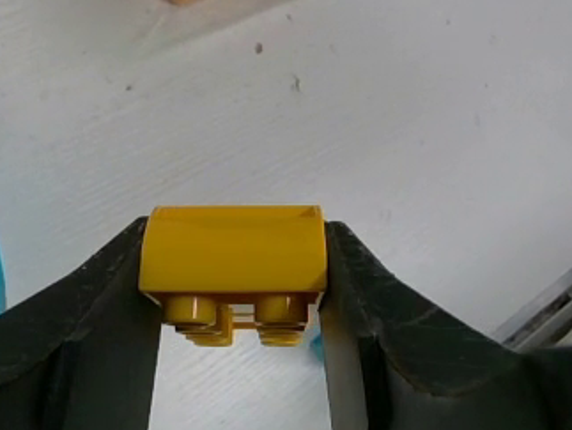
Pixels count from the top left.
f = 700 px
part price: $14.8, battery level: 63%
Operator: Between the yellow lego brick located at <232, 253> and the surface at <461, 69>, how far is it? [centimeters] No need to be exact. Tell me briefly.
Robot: Close to 32 cm.
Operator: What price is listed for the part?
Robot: $14.8
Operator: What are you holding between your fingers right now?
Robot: A yellow toy brick.
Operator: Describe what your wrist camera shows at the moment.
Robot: Two dark gripper fingers are closed on a yellow plastic piece with round studs. Behind it is a pale, slightly dirty surface, with bits of blue partly visible and a grey metallic-looking strip at the right edge.
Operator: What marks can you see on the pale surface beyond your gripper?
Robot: The pale surface has a few small dark specks scattered on it.
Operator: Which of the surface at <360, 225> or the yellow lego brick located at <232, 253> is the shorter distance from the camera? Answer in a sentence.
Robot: The closer one is the yellow lego brick located at <232, 253>.
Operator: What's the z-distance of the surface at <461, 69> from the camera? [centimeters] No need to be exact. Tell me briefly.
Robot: 40 cm, roughly.
